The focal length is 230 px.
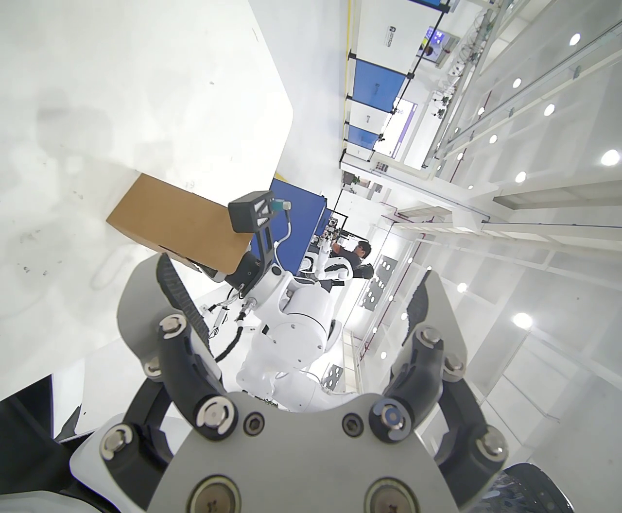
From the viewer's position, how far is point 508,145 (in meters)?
6.568

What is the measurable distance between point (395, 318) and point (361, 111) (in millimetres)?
7089

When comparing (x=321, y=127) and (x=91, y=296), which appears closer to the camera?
(x=91, y=296)

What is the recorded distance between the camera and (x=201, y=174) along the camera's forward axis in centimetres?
43.3

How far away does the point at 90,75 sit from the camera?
20.2cm

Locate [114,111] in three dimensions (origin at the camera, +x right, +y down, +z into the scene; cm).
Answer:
(-20.8, -16.7, 24.1)

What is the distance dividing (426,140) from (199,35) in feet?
27.881

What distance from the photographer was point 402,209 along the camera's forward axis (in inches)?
333.20

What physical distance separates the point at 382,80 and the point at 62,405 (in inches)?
209.79

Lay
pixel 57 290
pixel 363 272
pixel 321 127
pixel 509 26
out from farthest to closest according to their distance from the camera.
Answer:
pixel 509 26, pixel 321 127, pixel 363 272, pixel 57 290

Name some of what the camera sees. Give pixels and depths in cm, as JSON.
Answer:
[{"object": "brown cardboard carton", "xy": [176, 221], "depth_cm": 28.8}]

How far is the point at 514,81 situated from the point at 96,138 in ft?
28.307

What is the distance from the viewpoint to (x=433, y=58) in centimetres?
648.4

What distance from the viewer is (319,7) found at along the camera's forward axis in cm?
201.2

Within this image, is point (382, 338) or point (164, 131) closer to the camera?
point (164, 131)

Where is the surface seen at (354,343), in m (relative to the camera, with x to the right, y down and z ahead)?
(1.997, 3.138, 9.053)

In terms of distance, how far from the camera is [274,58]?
5.753ft

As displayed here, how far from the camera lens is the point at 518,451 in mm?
5338
